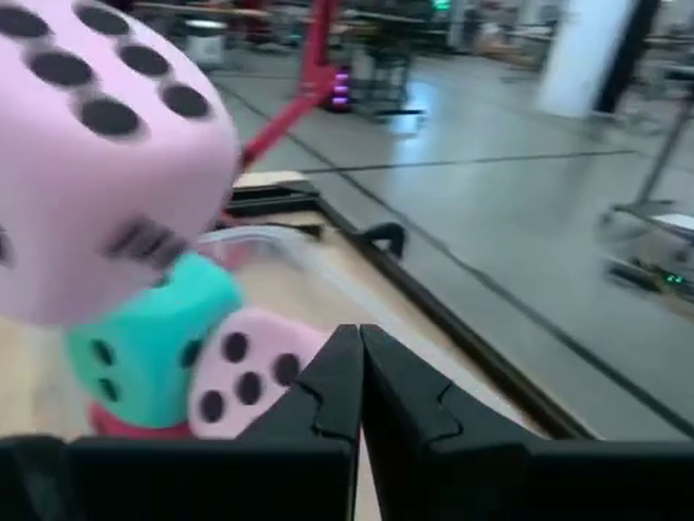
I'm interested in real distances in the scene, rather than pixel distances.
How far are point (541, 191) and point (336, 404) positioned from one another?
12.744 feet

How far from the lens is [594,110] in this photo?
17.880 ft

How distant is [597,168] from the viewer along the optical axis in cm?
434.0

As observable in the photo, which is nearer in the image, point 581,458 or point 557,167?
point 581,458

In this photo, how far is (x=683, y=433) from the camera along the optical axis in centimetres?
169.2

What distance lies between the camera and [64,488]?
1.37 inches

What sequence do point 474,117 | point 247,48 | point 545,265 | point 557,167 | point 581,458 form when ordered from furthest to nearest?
point 247,48 → point 474,117 → point 557,167 → point 545,265 → point 581,458

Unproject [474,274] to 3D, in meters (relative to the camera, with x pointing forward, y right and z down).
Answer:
(2.436, 0.643, 0.069)

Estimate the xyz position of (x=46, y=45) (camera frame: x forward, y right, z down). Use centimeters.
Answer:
(13.3, -8.9, -6.4)

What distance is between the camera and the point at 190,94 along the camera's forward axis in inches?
6.10

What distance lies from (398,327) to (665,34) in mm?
6319

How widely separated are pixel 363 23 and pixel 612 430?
3739 mm

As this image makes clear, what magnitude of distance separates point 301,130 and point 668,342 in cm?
310.8

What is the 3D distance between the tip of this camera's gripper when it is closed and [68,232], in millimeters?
88

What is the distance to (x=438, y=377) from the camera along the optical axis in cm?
7.9

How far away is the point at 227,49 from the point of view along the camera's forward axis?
5832 mm

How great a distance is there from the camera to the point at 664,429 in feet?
5.57

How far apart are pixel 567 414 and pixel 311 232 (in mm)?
400

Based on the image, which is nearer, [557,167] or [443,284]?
[443,284]

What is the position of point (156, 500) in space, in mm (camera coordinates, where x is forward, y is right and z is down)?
(35, -15, 19)

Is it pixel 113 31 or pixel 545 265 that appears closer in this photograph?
pixel 113 31

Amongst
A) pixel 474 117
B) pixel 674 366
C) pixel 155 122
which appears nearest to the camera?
pixel 155 122

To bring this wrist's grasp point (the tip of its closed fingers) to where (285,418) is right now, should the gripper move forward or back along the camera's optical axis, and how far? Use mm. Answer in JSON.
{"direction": "back", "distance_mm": 47}

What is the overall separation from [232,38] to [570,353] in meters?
5.43

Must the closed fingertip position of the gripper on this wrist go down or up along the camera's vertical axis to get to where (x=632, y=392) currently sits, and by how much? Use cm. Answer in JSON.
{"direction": "down", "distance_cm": 47.9}

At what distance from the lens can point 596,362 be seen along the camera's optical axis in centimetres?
196.4

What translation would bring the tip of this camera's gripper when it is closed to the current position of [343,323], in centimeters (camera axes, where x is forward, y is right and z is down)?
(41.9, -0.8, 5.1)
